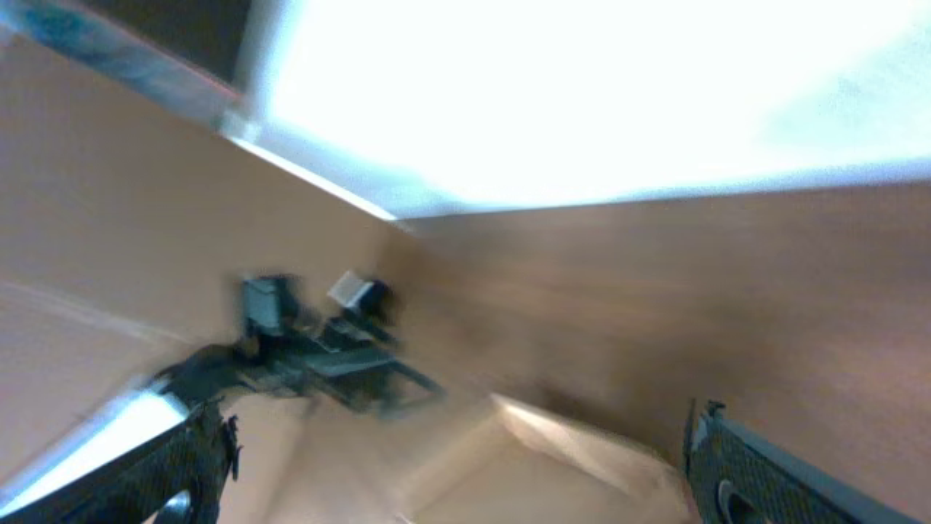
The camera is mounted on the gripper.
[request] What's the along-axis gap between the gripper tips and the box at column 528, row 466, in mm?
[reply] 240mm in the pointing direction.
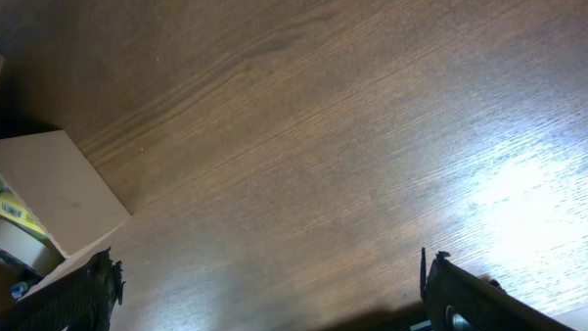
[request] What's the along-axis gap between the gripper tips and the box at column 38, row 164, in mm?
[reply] 219mm in the pointing direction.
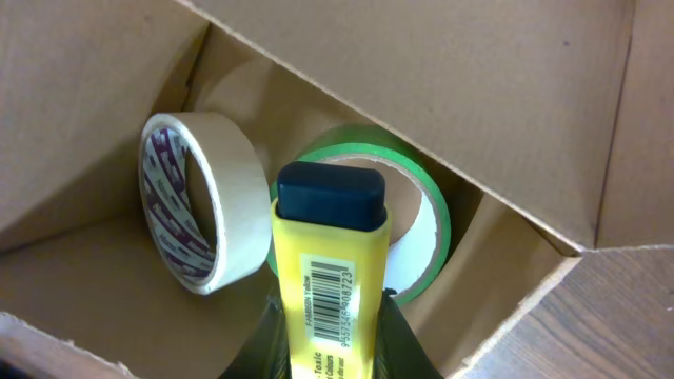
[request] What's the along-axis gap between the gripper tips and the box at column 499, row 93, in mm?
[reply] 37mm in the pointing direction.
